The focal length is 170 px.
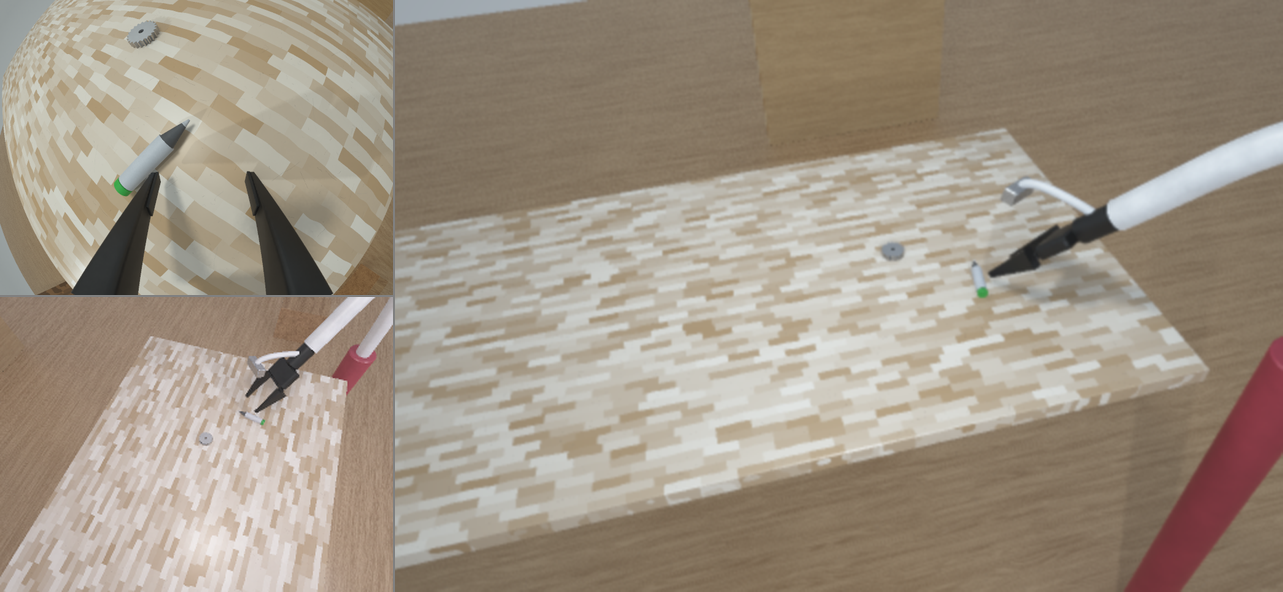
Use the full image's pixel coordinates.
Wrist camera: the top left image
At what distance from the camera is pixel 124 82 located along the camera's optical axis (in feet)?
0.556

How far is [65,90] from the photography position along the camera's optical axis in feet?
0.643

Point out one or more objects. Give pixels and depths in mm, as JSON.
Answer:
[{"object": "marker", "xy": [149, 160], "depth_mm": 130}, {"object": "gear", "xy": [144, 37], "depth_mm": 163}]

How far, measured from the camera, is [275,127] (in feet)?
0.430

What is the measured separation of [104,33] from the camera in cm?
20.0

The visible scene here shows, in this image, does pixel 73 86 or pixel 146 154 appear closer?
pixel 146 154

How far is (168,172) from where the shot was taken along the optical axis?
14.3 cm

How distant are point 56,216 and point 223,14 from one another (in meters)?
0.348

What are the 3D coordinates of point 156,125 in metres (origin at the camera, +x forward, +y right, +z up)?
(0.152, -0.037, 0.020)

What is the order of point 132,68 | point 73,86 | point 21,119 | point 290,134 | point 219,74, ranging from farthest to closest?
1. point 21,119
2. point 73,86
3. point 132,68
4. point 219,74
5. point 290,134

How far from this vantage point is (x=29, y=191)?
189 millimetres

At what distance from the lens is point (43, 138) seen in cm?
19.3

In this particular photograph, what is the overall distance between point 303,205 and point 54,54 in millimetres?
487

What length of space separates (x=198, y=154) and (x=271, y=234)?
86 millimetres

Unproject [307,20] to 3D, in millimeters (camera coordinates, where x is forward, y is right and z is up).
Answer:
(139, 142, 163)

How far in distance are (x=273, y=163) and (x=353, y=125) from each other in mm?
100

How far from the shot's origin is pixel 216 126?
14.1cm
